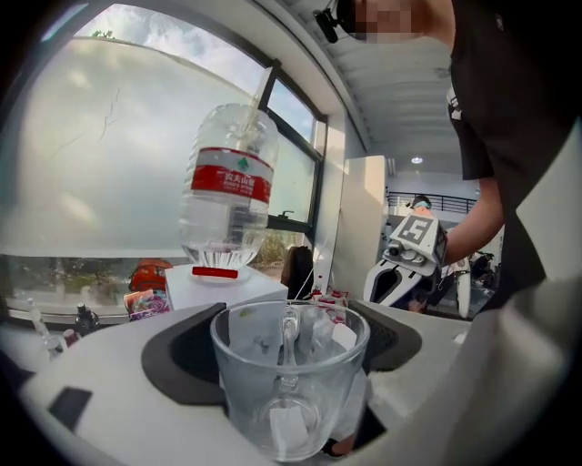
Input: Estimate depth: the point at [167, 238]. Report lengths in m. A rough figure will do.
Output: 0.62
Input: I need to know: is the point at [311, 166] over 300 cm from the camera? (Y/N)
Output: N
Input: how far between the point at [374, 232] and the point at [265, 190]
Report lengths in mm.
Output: 1133
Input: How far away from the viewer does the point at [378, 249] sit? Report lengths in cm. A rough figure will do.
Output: 113
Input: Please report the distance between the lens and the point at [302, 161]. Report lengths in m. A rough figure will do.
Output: 1.29
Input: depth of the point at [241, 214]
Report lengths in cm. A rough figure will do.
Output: 30
